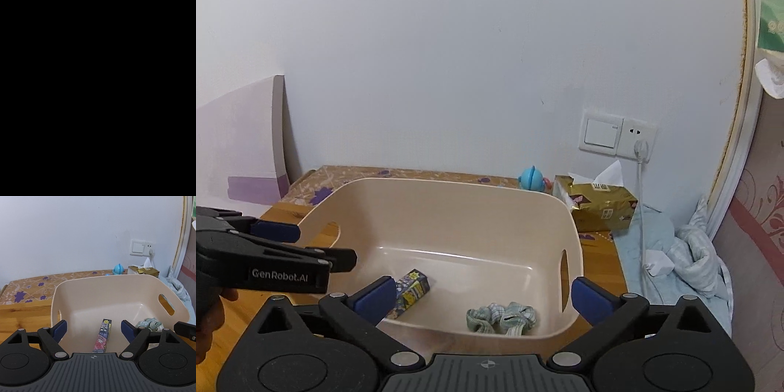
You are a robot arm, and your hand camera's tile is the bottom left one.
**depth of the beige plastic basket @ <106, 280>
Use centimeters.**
31.2 centimeters

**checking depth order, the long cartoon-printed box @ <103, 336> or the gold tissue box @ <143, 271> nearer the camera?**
The long cartoon-printed box

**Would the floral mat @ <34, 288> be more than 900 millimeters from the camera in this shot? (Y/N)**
N

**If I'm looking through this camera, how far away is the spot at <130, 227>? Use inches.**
19.1 inches

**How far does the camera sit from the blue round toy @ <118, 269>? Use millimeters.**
499 millimeters

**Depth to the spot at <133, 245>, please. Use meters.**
0.545 meters

